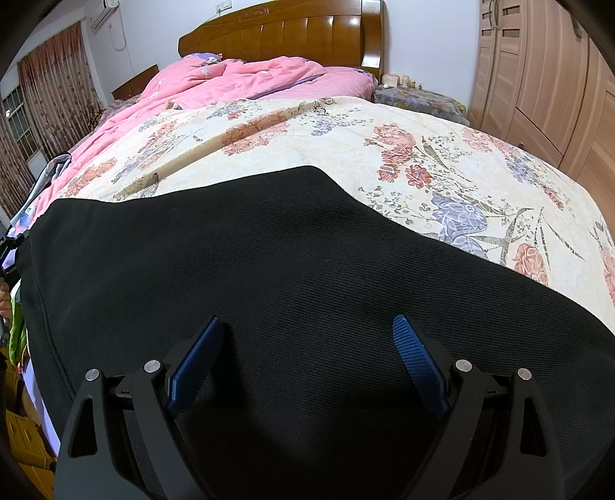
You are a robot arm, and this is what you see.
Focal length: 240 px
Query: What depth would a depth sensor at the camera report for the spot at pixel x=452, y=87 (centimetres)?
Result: 108.3 cm
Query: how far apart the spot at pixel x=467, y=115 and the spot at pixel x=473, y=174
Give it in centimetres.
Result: 150.6 cm
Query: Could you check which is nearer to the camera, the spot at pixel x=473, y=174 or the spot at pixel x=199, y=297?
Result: The spot at pixel x=199, y=297
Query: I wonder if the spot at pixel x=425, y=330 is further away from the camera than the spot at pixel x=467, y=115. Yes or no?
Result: No
